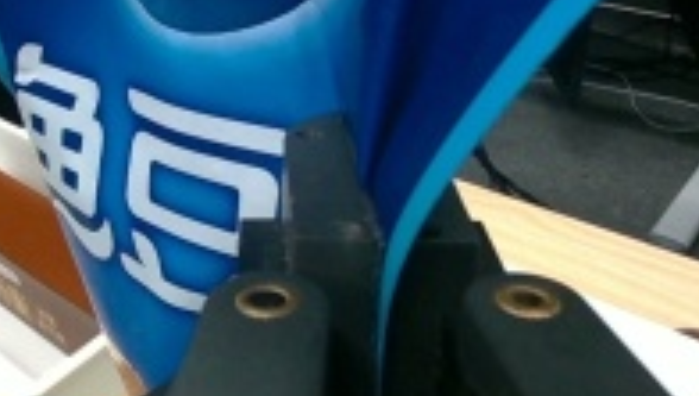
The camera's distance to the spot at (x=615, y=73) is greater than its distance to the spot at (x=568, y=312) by 199.4 cm.
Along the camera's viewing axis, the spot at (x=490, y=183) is 168.9 cm out.
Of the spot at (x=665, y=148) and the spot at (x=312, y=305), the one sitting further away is the spot at (x=665, y=148).
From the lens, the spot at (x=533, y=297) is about 7.5 cm away.
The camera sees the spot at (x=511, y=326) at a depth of 7.0 cm.
